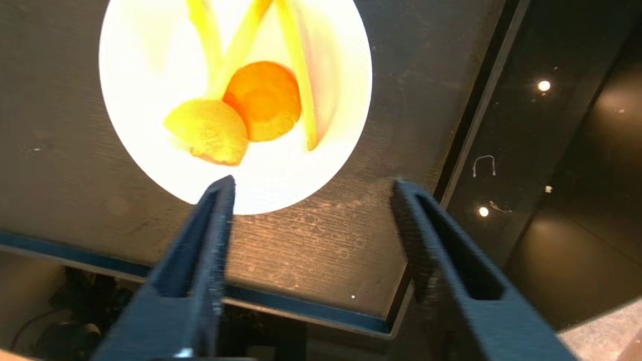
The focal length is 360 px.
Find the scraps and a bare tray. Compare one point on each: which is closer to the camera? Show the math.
Scraps: pixel (263, 100), depth ≈ 19.5 cm
Bare tray: pixel (14, 112), depth ≈ 22.6 cm
Comparison: 19.5 < 22.6
Closer: scraps
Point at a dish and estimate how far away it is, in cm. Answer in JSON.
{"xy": [152, 83], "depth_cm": 18.6}
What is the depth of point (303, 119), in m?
0.195
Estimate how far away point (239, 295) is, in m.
0.250
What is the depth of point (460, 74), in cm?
19.2
